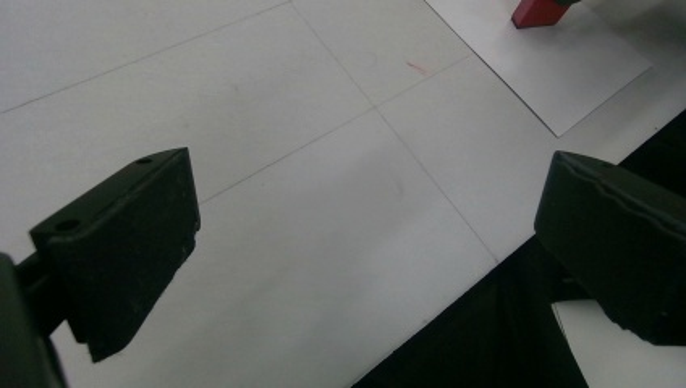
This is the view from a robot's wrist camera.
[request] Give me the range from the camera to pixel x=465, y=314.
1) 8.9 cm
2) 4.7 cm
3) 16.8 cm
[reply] 3
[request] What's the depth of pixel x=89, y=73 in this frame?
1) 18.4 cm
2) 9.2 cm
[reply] 1
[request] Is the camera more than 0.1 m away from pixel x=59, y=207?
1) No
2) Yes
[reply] 2
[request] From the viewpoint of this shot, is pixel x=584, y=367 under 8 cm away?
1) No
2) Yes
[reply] 1
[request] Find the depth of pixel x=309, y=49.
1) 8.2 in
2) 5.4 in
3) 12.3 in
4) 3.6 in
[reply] 1
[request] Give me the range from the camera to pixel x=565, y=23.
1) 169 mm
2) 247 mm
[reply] 2
